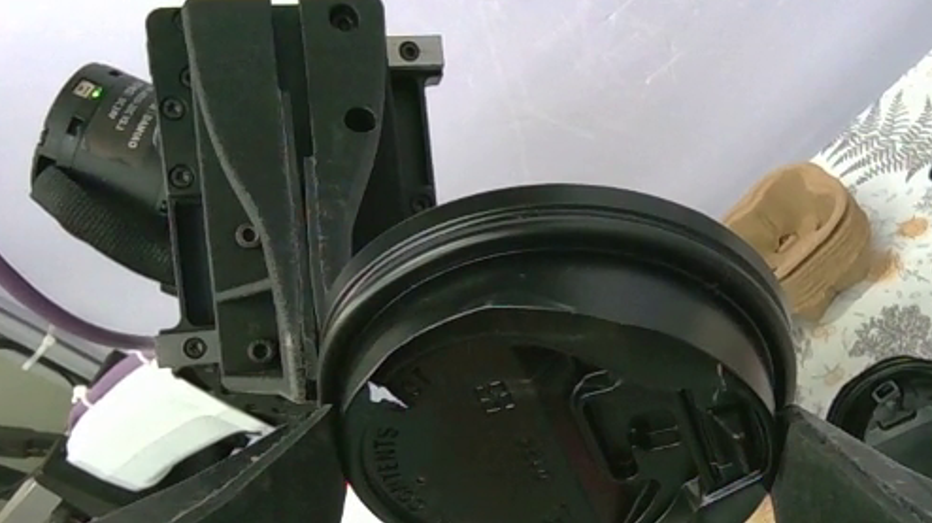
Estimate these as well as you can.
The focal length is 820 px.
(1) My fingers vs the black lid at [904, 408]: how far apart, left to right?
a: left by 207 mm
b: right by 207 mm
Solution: b
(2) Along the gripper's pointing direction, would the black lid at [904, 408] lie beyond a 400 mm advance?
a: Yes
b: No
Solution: b
